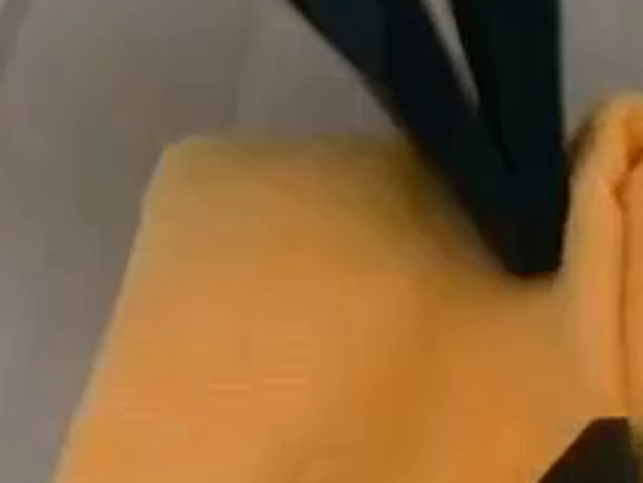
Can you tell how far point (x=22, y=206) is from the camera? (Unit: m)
About 0.193m from the camera.
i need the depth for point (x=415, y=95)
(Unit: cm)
13.4cm or so.
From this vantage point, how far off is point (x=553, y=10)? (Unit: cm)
The camera is 13.2cm from point (x=553, y=10).
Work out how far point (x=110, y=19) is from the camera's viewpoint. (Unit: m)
0.212m or so.
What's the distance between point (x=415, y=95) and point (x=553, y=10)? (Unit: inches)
Around 0.9in, point to point.
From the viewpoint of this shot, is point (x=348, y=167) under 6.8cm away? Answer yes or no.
No.
